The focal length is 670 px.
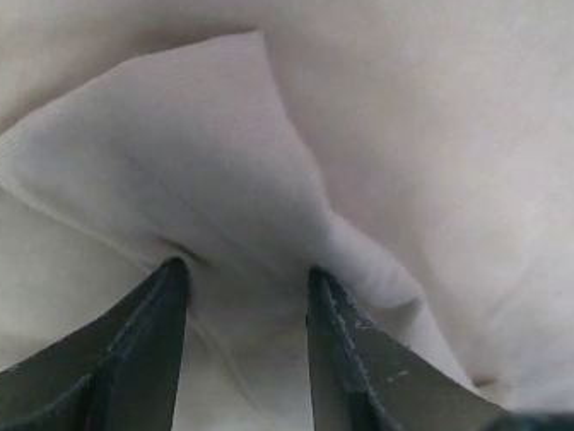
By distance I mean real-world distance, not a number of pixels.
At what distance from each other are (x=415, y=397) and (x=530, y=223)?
0.392 feet

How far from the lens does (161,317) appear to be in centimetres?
11.6

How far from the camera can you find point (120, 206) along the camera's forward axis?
0.449ft

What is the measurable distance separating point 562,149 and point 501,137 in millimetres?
21

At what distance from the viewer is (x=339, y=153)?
15.6cm

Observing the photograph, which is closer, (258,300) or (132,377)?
(132,377)

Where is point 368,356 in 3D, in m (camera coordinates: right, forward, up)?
(0.011, 0.095, -0.020)

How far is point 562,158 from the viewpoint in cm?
17.8

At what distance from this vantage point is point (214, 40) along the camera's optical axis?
129 millimetres

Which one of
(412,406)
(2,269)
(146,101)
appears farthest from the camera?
(2,269)

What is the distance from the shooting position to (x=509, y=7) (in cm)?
14.9

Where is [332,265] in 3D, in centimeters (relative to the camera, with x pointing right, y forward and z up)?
(1.0, 15.4, -1.1)

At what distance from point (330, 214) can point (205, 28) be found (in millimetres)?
49

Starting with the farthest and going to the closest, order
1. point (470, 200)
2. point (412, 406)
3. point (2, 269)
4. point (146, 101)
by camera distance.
point (470, 200)
point (2, 269)
point (146, 101)
point (412, 406)

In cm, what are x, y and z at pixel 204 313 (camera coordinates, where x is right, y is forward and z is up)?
(-2.0, 16.2, -2.4)

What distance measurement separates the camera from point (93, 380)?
0.084 metres

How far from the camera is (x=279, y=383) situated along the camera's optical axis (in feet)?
0.587

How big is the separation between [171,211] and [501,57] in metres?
0.083

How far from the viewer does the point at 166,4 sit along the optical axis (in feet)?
0.413

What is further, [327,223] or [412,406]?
[327,223]

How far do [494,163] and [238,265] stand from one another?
0.071 metres

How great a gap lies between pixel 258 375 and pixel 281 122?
2.83 inches

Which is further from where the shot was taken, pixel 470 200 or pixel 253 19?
pixel 470 200
